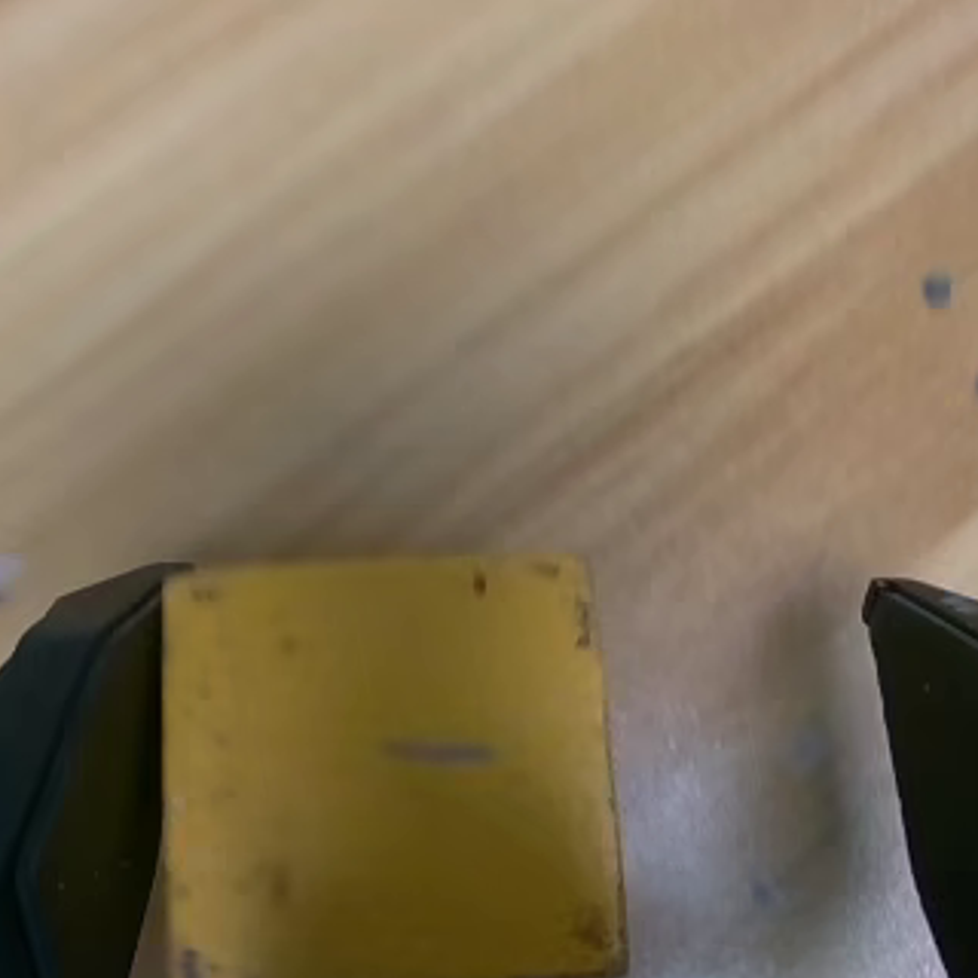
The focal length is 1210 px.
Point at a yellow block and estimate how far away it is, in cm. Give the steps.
Pixel: (389, 777)
Opposite edges: (164, 791), (610, 766)
Size in pixels = √((610 − 164)² + (791 − 766)²) = 447 px
True size ≈ 3.6 cm
Distance from the camera = focal length × true size / size in pixels = 1210 × 3.6 / 447 = 9.7 cm
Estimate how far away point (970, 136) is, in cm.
15.5
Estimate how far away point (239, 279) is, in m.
0.153
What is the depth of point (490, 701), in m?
0.099
